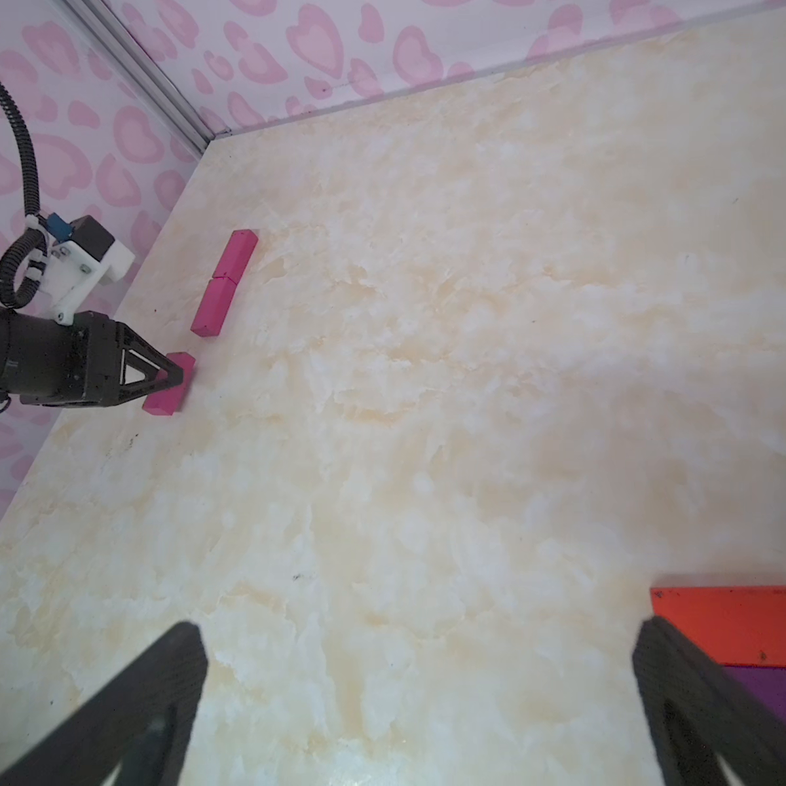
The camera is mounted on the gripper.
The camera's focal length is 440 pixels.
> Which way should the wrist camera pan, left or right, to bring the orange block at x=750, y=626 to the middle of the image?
right
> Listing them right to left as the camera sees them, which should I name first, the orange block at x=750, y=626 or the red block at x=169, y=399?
the orange block
